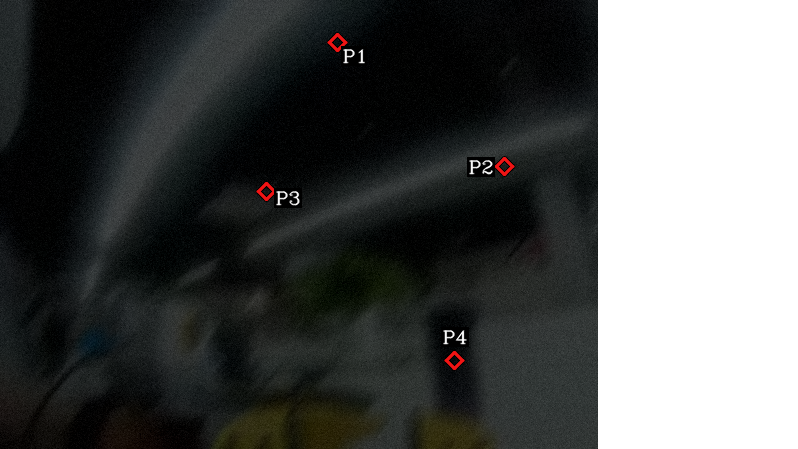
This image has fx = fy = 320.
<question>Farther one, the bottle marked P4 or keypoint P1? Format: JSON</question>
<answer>{"estimate": "keypoint P1"}</answer>
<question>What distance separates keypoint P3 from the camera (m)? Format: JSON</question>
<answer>{"estimate_m": 4.10}</answer>
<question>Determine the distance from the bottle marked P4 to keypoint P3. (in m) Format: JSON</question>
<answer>{"estimate_m": 3.98}</answer>
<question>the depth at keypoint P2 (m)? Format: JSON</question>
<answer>{"estimate_m": 3.72}</answer>
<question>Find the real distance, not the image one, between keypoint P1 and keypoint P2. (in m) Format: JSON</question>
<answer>{"estimate_m": 3.02}</answer>
